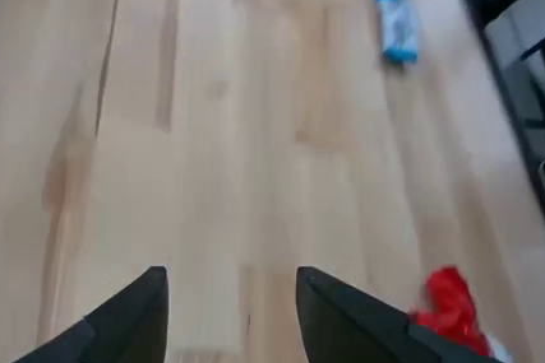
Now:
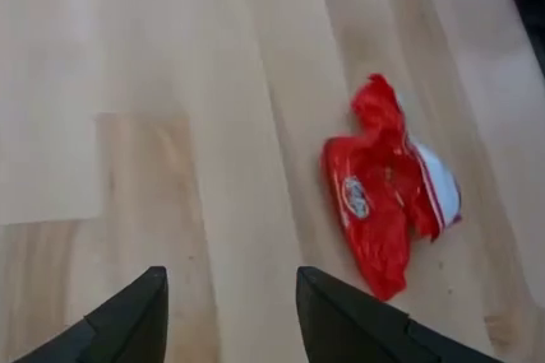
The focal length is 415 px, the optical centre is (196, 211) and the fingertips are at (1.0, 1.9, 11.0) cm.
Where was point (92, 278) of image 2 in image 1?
out of view
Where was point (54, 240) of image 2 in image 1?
out of view
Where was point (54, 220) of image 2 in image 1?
[203, 350]
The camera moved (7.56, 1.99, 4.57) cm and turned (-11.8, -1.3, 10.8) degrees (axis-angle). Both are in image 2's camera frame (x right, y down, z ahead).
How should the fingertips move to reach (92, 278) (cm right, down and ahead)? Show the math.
Same point in image 1: out of view, so can't triangulate
Depth ≈ 16.7 cm
Right of the camera = (x - centre x) * depth / focal length = (92 - 196) * 16.7 / 415 = -4.2 cm
Down from the camera = (y - centre y) * depth / focal length = (278 - 211) * 16.7 / 415 = 2.7 cm
Offset = (right, down, depth) - fingertips = (-4.2, 2.7, 16.7) - (1.0, 1.9, 11.0) = (-5.2, 0.8, 5.7) cm
Between the fingers? no
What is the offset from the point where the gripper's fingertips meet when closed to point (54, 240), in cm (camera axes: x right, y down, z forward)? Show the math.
Same point in image 1: out of view, so can't triangulate
Depth ≈ 16.8 cm
Right of the camera = (x - centre x) * depth / focal length = (54 - 196) * 16.8 / 415 = -5.7 cm
Down from the camera = (y - centre y) * depth / focal length = (240 - 211) * 16.8 / 415 = 1.2 cm
Offset = (right, down, depth) - fingertips = (-5.7, 1.2, 16.8) - (1.0, 1.9, 11.0) = (-6.7, -0.7, 5.8) cm
Between the fingers? no
